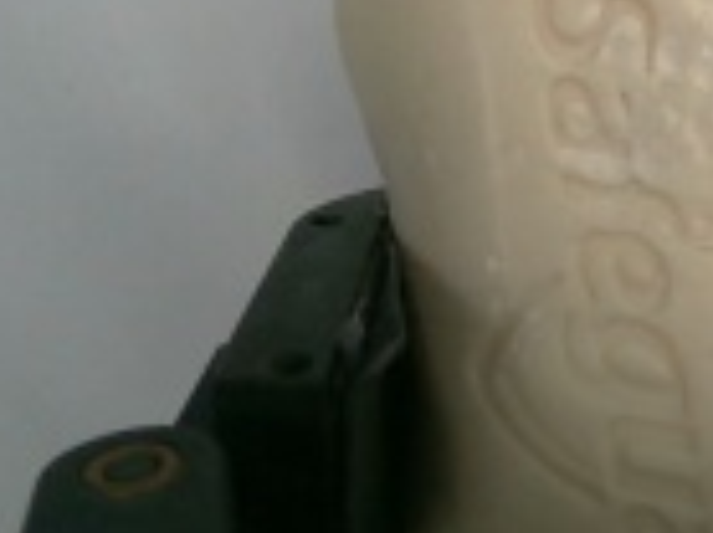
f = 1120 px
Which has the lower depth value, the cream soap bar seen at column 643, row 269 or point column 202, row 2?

the cream soap bar seen at column 643, row 269

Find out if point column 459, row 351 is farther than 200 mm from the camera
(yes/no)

no

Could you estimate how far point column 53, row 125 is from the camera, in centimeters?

16.6 cm

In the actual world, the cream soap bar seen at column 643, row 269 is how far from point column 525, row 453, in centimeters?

1.5 cm

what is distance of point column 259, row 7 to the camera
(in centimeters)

16.1 cm

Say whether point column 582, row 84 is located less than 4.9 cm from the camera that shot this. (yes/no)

no

